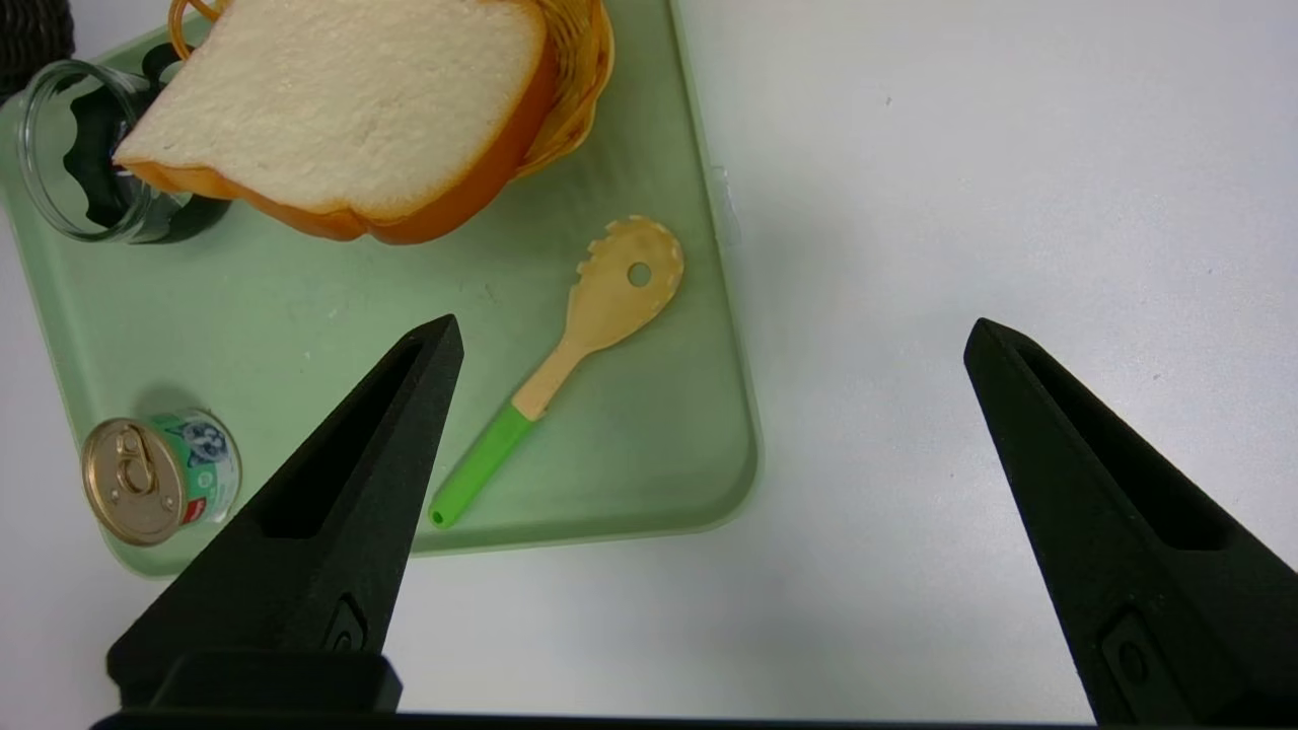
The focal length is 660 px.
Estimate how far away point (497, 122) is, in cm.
20.3
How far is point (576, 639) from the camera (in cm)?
30.3
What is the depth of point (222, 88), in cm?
22.8
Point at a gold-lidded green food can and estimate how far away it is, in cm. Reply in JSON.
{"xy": [159, 459], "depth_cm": 31.6}
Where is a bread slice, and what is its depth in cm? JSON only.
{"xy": [349, 113], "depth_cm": 21.4}
